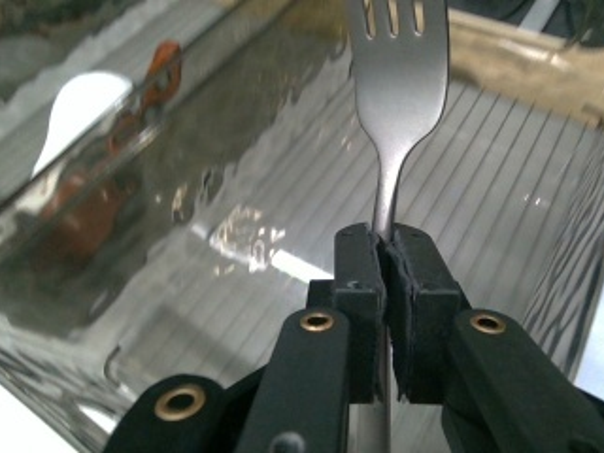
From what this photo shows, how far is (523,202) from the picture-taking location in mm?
200

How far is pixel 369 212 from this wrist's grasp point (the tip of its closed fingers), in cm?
10.1

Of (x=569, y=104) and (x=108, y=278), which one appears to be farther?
(x=569, y=104)

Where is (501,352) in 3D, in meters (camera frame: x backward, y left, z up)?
(-0.060, -0.030, -0.019)

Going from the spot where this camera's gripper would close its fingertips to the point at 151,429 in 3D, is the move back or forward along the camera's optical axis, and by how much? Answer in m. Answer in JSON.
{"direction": "back", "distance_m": 0.058}

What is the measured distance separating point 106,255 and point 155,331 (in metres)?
0.05

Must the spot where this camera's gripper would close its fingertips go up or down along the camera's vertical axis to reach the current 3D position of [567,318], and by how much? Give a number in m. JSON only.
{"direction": "down", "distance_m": 0.020}

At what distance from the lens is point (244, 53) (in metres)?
0.18

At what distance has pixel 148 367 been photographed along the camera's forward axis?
0.617ft

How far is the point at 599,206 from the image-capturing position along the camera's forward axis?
13.3cm

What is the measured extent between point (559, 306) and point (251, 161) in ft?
0.50

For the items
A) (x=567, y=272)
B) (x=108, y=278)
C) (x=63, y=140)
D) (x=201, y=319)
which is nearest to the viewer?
(x=567, y=272)

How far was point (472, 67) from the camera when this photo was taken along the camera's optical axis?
0.796ft

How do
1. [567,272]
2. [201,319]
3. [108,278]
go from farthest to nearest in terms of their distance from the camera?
[201,319] → [108,278] → [567,272]

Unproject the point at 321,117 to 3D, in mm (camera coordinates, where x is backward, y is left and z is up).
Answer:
(-248, -13, 66)

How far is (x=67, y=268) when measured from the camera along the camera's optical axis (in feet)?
0.51

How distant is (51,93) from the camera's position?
29.6cm

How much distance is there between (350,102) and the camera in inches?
9.92

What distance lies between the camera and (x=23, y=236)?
15.6 centimetres

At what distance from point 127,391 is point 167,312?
3.7 centimetres

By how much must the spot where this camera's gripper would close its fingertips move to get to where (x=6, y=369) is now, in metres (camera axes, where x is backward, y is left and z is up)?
(-0.005, 0.097, -0.031)

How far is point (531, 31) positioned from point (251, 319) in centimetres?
21.5

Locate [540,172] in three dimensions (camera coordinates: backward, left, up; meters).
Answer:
(-0.208, -0.127, 0.029)

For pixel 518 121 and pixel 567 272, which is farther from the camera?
pixel 518 121

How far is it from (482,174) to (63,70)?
292 millimetres

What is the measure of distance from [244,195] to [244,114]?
0.151ft

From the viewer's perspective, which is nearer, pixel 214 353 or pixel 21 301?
pixel 21 301
